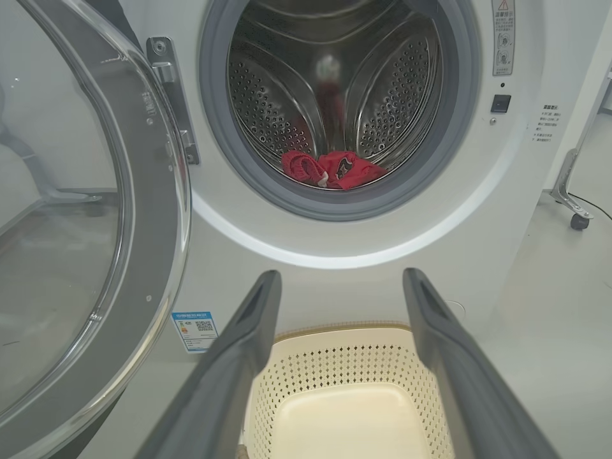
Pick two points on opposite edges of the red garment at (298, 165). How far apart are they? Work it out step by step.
Physical span ≈ 7.4 cm
Edge pixels: (282, 157), (327, 180)
Apparent span = √((327 − 282)² + (180 − 157)²) = 51 px
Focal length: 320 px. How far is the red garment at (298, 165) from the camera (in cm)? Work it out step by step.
Depth = focal length × physical span ÷ apparent span = 320 × 7.4 ÷ 51 = 46.4 cm
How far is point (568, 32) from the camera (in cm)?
31.2
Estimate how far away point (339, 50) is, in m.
0.596
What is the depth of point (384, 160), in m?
0.471
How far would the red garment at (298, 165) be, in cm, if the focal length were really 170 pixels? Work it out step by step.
Depth = focal length × physical span ÷ apparent span = 170 × 7.4 ÷ 51 = 24.7 cm
